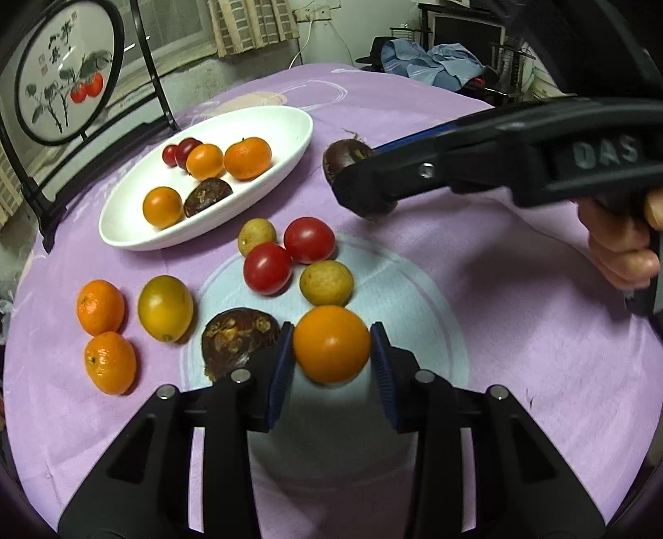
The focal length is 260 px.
What's the depth to the spot at pixel 452,157? (in cm) Just the number.
6.1

What's the spatial distance between the spot at pixel 473,381 and the spot at pixel 292,90? (in cm) Just the number.
48.7

In three-dimensional space, how far apart are the spot at pixel 354,244 and the spot at pixel 306,285? (in cm) Just the number.
5.2

Estimate how far from the lens the spot at pixel 393,279 is. (in cm) Just the number.
14.8

Looking at this photo, is the spot at pixel 292,90 or the spot at pixel 473,381 farther from where the picture was taken?
spot at pixel 292,90

How distant is the spot at pixel 393,279 from the spot at pixel 446,285? (in cm) Just the number.
3.3

In terms of distance to the camera, which is greater: the spot at pixel 446,285 or the spot at pixel 354,244?
spot at pixel 354,244

What depth does the camera see the spot at pixel 306,285 at? (in cm) Just the number.
13.2

